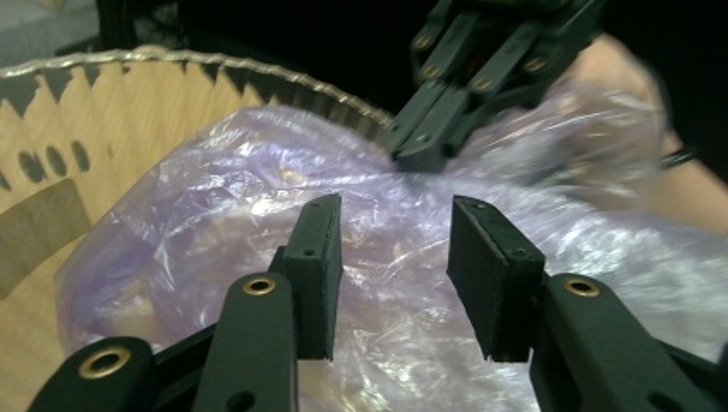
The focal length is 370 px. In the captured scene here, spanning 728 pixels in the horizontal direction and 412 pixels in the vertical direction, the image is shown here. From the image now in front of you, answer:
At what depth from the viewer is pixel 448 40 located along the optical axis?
184mm

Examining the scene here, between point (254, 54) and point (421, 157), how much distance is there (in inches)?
54.18

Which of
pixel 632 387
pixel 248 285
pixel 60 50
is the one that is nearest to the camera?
pixel 632 387

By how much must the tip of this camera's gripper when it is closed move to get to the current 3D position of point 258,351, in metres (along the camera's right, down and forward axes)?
(-0.025, 0.014, -0.059)

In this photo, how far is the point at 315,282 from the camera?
0.245ft

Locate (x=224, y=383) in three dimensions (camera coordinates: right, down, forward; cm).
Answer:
(-1.8, 2.3, 4.9)

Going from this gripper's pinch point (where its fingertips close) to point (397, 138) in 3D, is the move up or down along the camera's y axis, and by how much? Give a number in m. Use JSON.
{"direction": "up", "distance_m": 0.036}

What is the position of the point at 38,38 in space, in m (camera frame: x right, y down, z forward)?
(-1.213, -0.626, 1.382)

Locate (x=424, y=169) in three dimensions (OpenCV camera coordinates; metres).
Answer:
(0.026, -0.016, 0.161)

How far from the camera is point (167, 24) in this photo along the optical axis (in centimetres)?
144.0

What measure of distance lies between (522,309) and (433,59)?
0.462 ft

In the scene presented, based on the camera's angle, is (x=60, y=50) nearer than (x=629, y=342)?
No

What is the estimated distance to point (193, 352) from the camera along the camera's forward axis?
6.3 cm

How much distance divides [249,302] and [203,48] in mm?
1613

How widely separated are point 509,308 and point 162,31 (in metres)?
1.790

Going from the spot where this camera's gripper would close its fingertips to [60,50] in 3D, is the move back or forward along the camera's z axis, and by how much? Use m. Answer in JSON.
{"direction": "forward", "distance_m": 1.265}

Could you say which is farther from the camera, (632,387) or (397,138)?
(397,138)

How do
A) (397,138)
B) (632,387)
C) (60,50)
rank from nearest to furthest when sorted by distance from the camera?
(632,387)
(397,138)
(60,50)

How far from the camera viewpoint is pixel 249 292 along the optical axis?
6.7 centimetres

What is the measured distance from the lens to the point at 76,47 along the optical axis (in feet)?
4.626

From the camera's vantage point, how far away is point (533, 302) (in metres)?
0.073

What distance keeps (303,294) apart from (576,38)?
6.74 inches

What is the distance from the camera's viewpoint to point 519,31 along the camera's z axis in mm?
171

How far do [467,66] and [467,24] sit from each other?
0.019m

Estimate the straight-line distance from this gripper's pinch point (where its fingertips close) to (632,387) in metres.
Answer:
0.072

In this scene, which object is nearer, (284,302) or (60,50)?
(284,302)

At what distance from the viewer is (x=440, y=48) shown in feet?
0.600
